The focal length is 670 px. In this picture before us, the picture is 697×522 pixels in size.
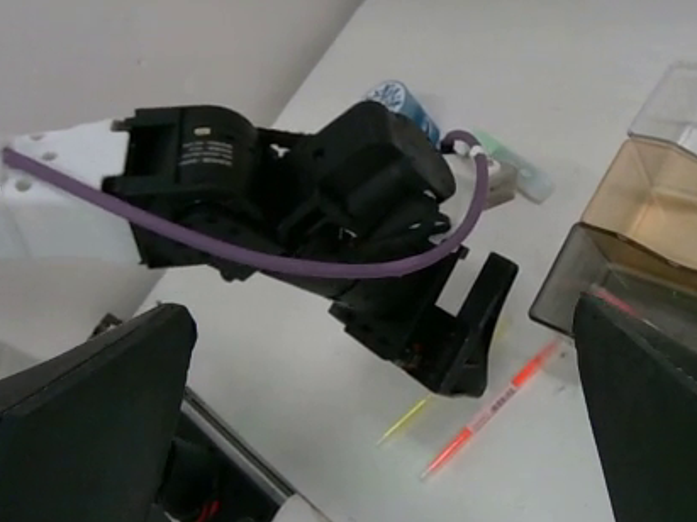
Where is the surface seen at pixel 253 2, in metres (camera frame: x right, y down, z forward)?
(-0.123, -0.338, 0.870)

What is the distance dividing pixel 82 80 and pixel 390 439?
536mm

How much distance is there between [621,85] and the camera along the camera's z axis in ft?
1.944

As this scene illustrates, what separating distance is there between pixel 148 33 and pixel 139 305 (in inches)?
13.69

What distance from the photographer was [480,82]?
70.5 cm

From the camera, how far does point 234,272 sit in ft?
1.192

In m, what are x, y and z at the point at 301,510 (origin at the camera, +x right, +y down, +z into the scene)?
(-0.039, 0.208, 0.572)

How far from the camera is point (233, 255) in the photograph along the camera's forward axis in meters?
0.326

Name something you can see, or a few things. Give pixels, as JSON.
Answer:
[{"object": "red pen", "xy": [611, 299]}, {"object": "green marker", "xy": [504, 156]}]

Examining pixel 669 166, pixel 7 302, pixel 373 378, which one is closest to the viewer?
pixel 669 166

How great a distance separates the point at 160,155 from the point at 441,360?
8.37 inches

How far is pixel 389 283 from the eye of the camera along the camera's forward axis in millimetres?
389

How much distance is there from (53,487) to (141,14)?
0.794 m

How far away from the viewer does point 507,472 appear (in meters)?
0.484

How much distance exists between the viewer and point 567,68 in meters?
0.642

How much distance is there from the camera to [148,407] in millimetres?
129

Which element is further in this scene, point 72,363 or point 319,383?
point 319,383

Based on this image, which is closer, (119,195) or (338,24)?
(119,195)
